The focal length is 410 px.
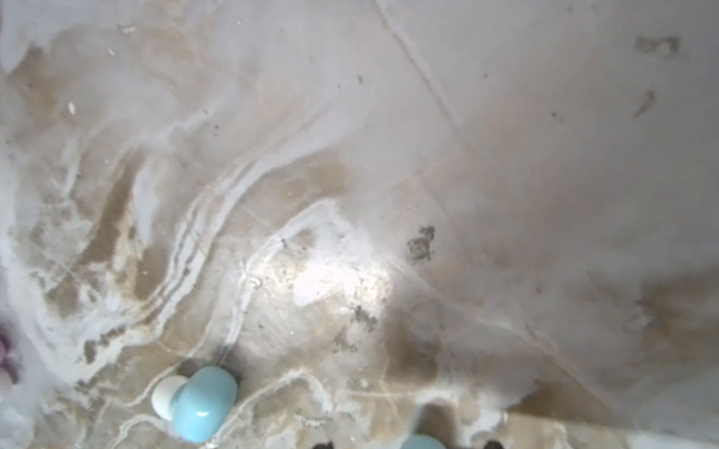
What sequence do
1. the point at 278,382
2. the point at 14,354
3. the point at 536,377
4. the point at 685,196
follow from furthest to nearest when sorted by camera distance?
the point at 14,354 → the point at 278,382 → the point at 536,377 → the point at 685,196

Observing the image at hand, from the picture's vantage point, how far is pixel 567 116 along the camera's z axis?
0.252 feet

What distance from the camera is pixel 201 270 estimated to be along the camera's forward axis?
0.120m

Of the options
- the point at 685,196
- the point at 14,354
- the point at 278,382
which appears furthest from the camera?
the point at 14,354

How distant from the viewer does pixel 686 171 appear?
0.072m

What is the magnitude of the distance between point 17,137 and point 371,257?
0.340 ft

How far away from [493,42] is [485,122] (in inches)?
0.56

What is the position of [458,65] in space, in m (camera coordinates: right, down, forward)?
(0.020, -0.030, 0.081)

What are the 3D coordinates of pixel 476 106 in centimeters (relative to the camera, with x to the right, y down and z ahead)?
(2.4, -2.3, 8.2)

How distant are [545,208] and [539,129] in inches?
0.62

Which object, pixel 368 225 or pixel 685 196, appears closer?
pixel 685 196

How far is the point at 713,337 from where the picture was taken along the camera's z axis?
7.9 cm

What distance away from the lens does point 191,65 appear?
0.101 metres

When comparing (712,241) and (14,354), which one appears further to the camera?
(14,354)

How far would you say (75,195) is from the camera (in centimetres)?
12.6

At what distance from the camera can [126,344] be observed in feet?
0.459

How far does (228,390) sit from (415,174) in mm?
81

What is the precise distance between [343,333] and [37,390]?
127 mm

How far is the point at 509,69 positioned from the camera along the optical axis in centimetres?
7.8

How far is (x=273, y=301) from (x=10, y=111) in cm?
8.5

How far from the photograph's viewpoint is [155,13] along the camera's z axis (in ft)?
0.327

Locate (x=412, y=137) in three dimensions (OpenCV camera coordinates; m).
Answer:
(0.012, -0.018, 0.088)

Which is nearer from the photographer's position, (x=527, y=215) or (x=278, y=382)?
(x=527, y=215)
